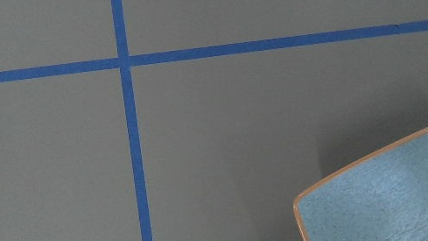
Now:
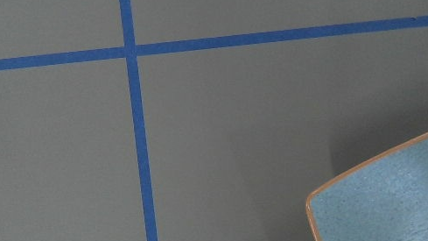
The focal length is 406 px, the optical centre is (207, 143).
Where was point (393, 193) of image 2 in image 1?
[379, 194]
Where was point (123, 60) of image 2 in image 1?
[117, 70]
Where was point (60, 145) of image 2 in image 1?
[58, 154]
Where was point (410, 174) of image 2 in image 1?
[394, 176]
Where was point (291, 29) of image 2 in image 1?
[278, 37]
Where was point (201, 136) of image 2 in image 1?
[194, 142]
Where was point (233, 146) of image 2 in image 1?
[224, 152]
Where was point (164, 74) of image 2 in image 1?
[157, 83]
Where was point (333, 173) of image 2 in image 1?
[323, 175]
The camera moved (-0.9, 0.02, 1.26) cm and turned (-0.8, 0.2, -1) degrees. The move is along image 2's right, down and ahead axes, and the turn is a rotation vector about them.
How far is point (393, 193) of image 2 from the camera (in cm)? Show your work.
Same point in image 1: (379, 194)
Lens distortion: small
Without the rotation = (379, 194) rotated by (0.8, -0.2, 1) degrees = (376, 191)
Shift in x = 376 - 393 = -17 px
Pixels from centre = 376 - 207 = 169 px
Depth = (focal length × move right - pixels from centre × move ahead) / shift = (406 × (-0.9) - 169 × 1.26) / (-17) = (-365.4 - 212.94) / (-17) = -578.34 / (-17) = 34.0 cm
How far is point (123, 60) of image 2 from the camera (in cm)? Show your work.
Same point in image 1: (117, 70)
Lens distortion: small
Without the rotation = (117, 70) rotated by (0.8, -0.2, 1) degrees = (117, 62)
Shift in x = 117 - 123 = -6 px, too small to triangulate
Depth ≈ 37.7 cm
